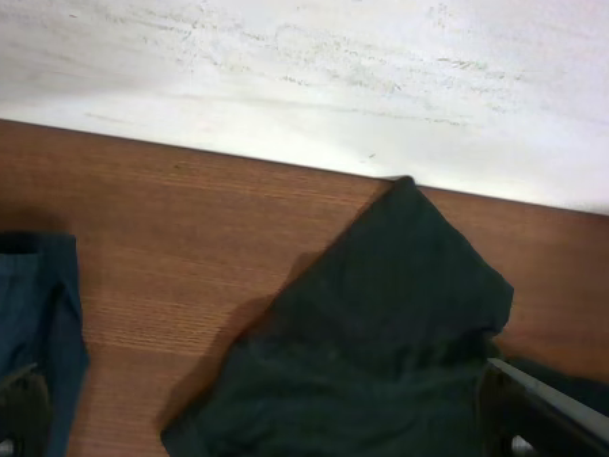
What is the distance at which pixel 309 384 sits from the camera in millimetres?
305

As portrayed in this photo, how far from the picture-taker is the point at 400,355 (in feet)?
1.075

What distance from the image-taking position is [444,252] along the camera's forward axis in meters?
0.358

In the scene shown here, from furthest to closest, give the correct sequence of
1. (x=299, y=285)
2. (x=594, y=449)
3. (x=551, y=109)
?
(x=299, y=285)
(x=551, y=109)
(x=594, y=449)

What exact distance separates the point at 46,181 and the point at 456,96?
271 mm

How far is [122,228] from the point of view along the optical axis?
0.299 meters

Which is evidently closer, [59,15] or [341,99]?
[59,15]

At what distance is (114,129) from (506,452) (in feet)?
0.988

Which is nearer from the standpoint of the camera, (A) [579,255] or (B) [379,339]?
(B) [379,339]

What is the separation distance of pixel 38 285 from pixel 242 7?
194 millimetres

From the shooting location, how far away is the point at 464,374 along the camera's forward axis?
33.6 cm

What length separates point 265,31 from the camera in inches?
8.29

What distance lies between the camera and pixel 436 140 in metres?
0.300

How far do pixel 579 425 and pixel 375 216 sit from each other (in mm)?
284

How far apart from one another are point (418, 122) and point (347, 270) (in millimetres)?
117

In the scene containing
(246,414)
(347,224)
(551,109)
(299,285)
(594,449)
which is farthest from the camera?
(347,224)

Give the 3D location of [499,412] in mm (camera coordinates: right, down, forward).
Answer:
(38, 37, 90)

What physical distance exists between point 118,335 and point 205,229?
9.3cm

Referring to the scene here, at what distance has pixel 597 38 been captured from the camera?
0.208 meters

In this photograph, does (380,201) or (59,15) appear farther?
(380,201)

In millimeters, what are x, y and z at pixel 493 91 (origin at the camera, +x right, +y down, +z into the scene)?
(102, -74, 248)

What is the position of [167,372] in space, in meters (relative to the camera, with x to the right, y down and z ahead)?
(-0.091, 0.095, 0.284)

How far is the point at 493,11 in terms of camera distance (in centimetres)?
19.4
